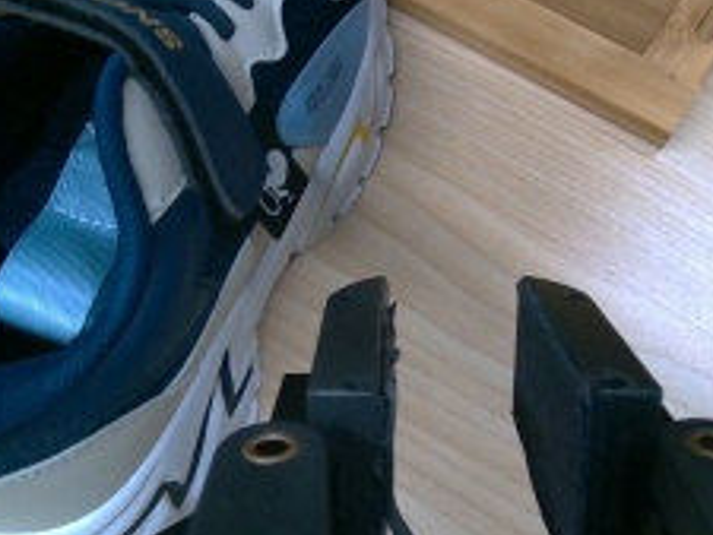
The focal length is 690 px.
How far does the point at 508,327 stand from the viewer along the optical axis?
203mm

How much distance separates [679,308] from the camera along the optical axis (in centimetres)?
19.8

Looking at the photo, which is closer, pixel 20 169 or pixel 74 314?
pixel 74 314

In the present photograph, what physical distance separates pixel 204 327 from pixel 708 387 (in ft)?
0.46

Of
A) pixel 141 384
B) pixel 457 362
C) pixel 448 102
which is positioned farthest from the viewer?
pixel 448 102

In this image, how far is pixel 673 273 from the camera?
20.2cm

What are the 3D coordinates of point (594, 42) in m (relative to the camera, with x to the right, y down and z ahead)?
(0.076, -0.072, 0.218)

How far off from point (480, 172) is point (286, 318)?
77 millimetres

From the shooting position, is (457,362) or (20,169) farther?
(457,362)

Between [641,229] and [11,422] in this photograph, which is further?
[641,229]

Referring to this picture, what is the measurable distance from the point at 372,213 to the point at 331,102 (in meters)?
0.04

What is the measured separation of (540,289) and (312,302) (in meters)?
0.12

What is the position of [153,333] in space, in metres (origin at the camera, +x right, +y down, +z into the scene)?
(-0.040, 0.013, 0.140)

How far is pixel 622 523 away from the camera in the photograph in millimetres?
76

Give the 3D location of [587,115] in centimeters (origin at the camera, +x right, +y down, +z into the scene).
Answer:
(7.6, -5.0, 22.2)

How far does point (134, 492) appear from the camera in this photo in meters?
0.16

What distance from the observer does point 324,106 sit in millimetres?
189

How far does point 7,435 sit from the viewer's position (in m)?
0.12

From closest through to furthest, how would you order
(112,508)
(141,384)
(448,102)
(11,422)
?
(11,422)
(141,384)
(112,508)
(448,102)

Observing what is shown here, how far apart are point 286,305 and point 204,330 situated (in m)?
0.06

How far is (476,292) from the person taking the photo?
207mm

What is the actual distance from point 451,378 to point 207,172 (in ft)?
0.32

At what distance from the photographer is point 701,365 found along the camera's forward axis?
0.631 ft
